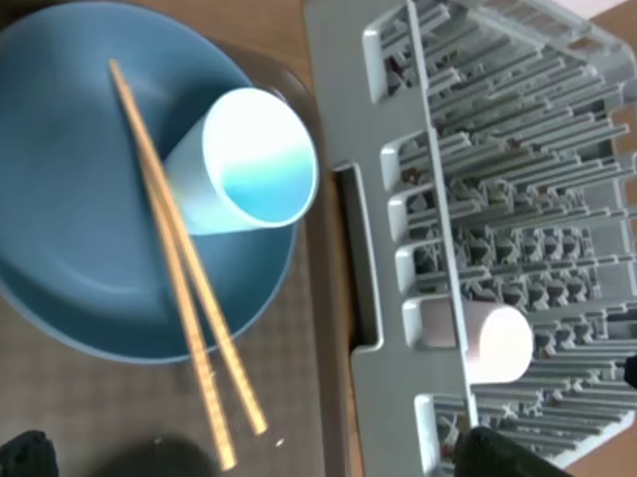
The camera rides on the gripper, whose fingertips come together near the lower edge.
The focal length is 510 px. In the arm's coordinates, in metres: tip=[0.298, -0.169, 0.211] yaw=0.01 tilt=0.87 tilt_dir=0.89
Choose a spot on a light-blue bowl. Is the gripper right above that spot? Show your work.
Light-blue bowl: pixel (50, 205)
Going straight down, the gripper lands at: (5, 396)
Gap right in the picture ≈ 0.015 m
Gap up in the picture ≈ 0.107 m
Picture right, in the arm's axes = (cos(yaw), sin(yaw)) = (cos(0.01), sin(0.01)) = (1.000, 0.010)
Picture up, in the arm's axes = (-sin(yaw), cos(yaw)) = (-0.010, 1.000)
Move = gap right × picture right + gap up × picture up = 0.015 × (1.000, 0.010) + 0.107 × (-0.010, 1.000) = (0.014, 0.107) m
Target = tip + move = (0.298, -0.169) + (0.014, 0.107) = (0.312, -0.062) m
Distance to move = √(0.014² + 0.107²) = 0.108 m
Lined up (within 0.02 m)? 0.108 ≥ 0.02, so no
